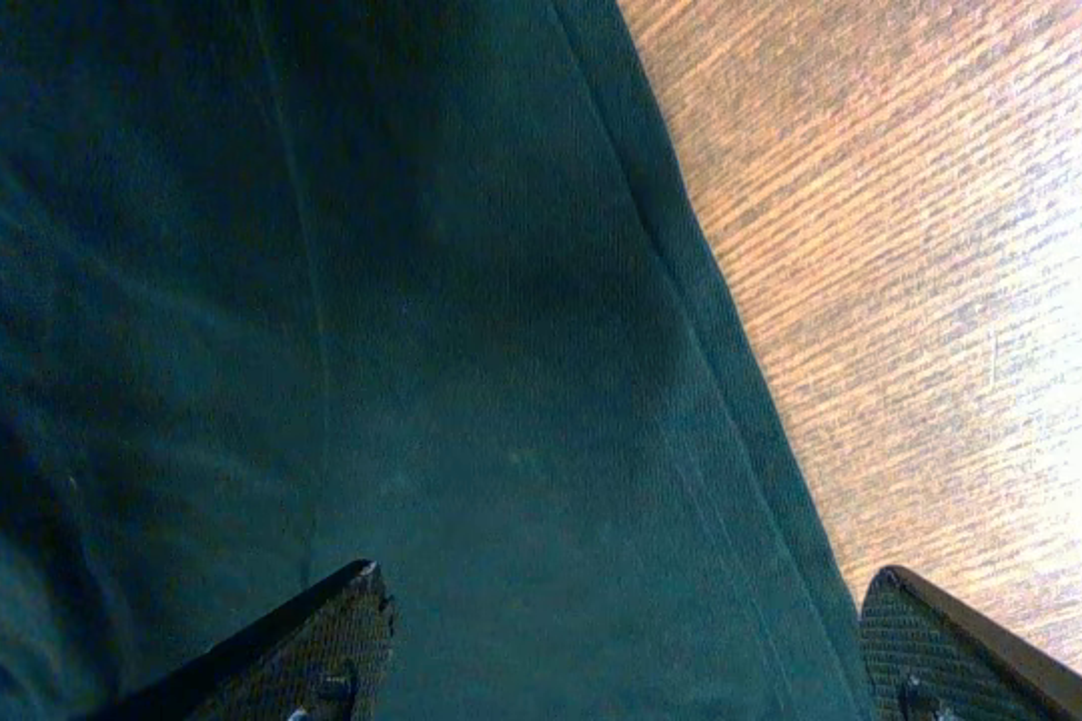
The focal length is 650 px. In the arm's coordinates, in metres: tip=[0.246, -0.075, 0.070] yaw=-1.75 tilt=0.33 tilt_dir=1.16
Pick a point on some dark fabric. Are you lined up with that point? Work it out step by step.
Dark fabric: pixel (365, 333)
Spot straight below the gripper: (726, 389)
Gap right in the picture: about -0.113 m
Gap up in the picture: about 0.004 m
Picture right, in the arm's axes = (cos(yaw), sin(yaw)) = (cos(-1.75), sin(-1.75)) = (-0.178, -0.984)
Picture up, in the arm's axes = (-sin(yaw), cos(yaw)) = (0.984, -0.178)
Move = gap right * picture right + gap up * picture up = -0.113 * (-0.178, -0.984) + 0.004 * (0.984, -0.178) = (0.024, 0.110) m
New position = tip + move = (0.246, -0.075) + (0.024, 0.110) = (0.270, 0.035) m
Length of the move = sqrt(0.024^2 + 0.110^2) = 0.113 m
Lined up (within 0.02 m)? 0.113 >= 0.02, so no
